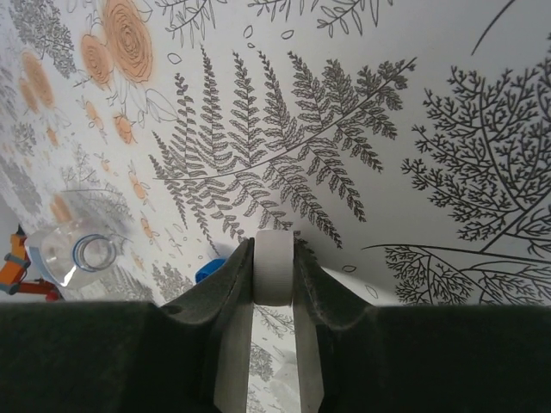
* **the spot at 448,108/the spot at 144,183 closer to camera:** the spot at 448,108
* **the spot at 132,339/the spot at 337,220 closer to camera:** the spot at 132,339
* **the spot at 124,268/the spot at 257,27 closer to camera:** the spot at 257,27
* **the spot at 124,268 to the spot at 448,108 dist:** 324 millimetres
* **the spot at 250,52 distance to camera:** 119 millimetres
